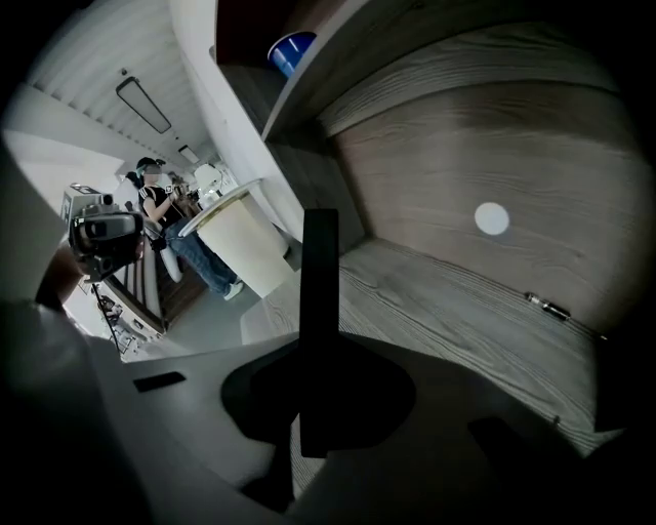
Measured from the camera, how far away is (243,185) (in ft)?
2.340

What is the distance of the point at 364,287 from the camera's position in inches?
12.50

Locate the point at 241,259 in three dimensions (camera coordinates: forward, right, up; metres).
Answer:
(0.801, -0.474, -0.010)

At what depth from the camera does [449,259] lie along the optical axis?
0.254 m

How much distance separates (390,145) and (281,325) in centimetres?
41.8

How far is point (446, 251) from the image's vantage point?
9.87 inches

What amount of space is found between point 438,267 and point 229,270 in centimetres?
191.9

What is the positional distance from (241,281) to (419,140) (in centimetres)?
190.7

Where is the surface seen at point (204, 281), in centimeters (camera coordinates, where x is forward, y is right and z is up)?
(208.6, -194.6, -37.3)

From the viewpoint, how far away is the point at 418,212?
25.3 cm

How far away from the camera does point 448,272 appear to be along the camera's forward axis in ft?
0.809

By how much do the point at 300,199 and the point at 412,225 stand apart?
24.4 cm

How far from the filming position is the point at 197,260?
127.6cm

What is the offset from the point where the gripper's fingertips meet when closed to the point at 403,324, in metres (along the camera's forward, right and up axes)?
(0.117, 0.132, -0.055)

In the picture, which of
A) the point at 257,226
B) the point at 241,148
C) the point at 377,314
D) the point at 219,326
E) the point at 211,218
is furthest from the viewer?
the point at 219,326

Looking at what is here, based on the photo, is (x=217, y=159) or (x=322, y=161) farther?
(x=217, y=159)

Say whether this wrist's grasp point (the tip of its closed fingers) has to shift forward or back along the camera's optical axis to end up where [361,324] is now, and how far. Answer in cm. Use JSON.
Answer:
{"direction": "forward", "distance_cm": 15.3}

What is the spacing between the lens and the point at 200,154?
2.958 meters

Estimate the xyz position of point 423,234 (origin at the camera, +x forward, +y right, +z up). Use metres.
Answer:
(0.275, 0.194, 0.048)

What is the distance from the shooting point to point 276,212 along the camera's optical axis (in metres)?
1.666

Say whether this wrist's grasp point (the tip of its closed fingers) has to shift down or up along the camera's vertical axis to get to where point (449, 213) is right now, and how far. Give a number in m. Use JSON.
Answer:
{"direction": "up", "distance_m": 0.123}

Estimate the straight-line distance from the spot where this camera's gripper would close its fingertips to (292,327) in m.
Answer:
0.243

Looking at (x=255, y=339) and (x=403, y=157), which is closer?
(x=403, y=157)

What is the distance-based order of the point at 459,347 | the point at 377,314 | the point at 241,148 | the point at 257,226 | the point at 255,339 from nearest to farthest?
the point at 459,347, the point at 377,314, the point at 255,339, the point at 257,226, the point at 241,148

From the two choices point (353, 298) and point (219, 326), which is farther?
point (219, 326)

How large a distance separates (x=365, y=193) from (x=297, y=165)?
0.165 meters

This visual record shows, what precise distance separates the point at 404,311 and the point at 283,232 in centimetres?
205.0
